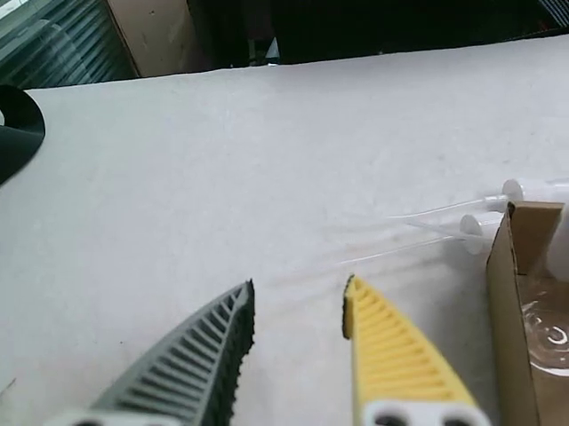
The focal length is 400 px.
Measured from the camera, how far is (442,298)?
0.218 meters

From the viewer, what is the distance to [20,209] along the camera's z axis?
316 millimetres

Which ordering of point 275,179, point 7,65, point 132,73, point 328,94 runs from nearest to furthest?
point 275,179 → point 328,94 → point 7,65 → point 132,73

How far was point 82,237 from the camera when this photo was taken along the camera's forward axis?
286 millimetres

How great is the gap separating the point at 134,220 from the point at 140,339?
97 mm

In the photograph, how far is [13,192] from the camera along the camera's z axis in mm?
332

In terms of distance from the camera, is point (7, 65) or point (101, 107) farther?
point (7, 65)

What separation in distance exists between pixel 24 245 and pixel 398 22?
470mm

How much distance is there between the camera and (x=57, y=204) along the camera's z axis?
314mm

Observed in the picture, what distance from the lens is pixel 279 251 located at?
0.254m

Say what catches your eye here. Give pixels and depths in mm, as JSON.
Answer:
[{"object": "bottle", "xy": [551, 329], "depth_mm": 196}]

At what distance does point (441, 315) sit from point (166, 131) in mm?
276

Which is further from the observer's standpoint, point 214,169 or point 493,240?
point 214,169

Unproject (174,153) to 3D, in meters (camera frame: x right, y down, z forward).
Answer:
(-0.094, -0.050, 0.340)

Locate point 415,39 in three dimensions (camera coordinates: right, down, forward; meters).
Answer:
(0.167, -0.223, 0.517)

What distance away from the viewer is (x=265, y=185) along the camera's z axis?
0.979 feet

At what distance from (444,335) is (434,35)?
43.2cm

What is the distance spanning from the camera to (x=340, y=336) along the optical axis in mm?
210
